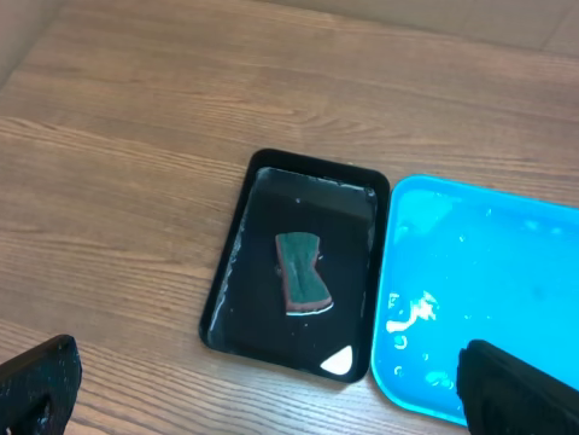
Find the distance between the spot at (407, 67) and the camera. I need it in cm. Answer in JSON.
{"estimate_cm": 67}
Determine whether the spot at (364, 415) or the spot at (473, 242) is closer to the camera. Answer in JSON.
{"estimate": "spot at (364, 415)"}
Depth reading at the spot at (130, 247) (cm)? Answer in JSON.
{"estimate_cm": 49}
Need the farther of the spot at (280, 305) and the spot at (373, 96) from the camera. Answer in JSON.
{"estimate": "spot at (373, 96)"}
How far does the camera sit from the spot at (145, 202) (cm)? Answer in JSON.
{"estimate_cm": 52}
